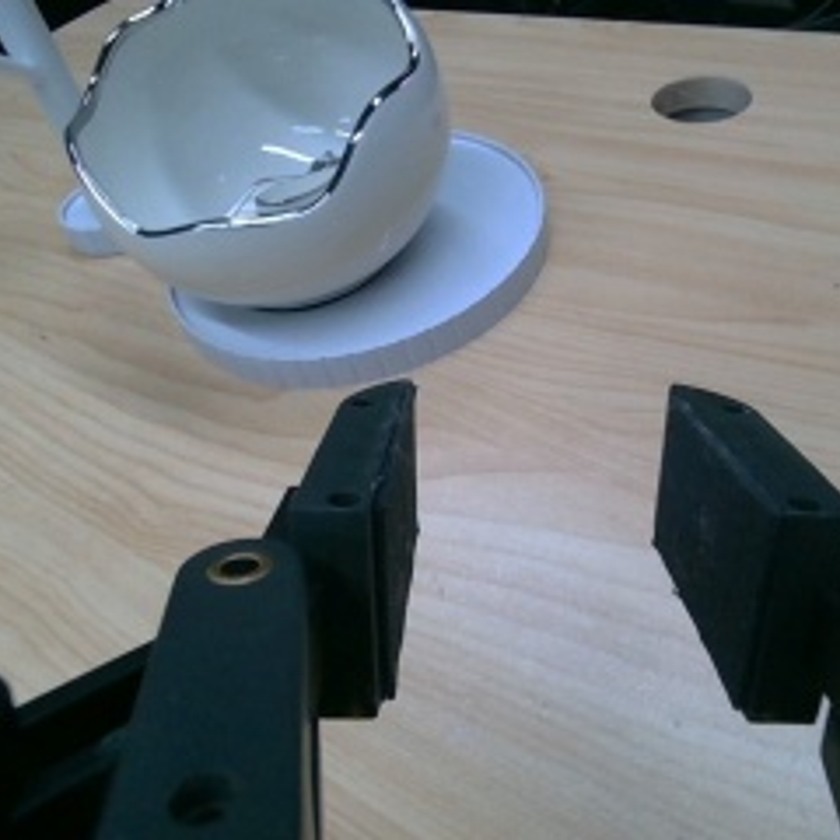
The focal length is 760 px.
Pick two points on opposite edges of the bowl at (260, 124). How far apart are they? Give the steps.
Actual size ≈ 13.0 cm
Edge pixels: (71, 154), (442, 154)
Size in the image = 442 − 71 = 371 px
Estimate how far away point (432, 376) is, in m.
0.285
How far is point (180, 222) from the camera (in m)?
0.310
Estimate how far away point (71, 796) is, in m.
0.059
